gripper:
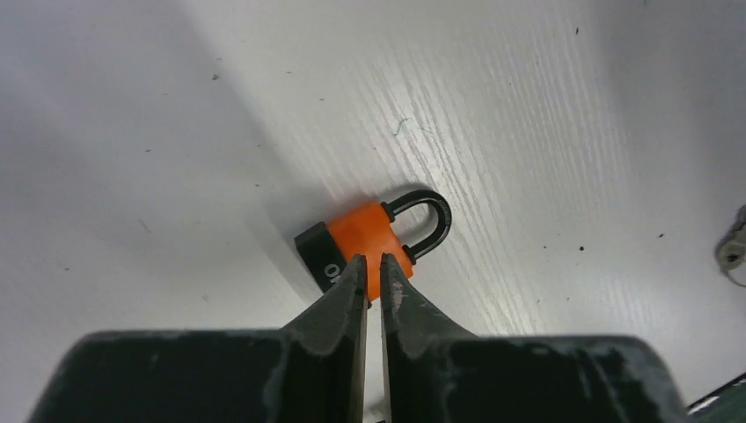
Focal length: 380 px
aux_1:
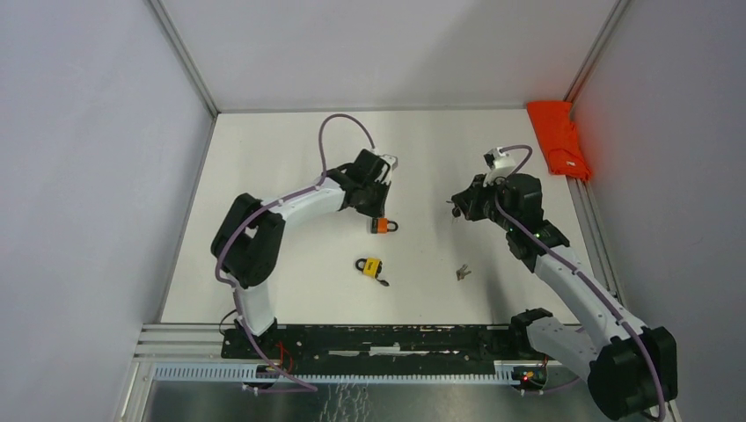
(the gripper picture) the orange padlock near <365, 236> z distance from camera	7 inches
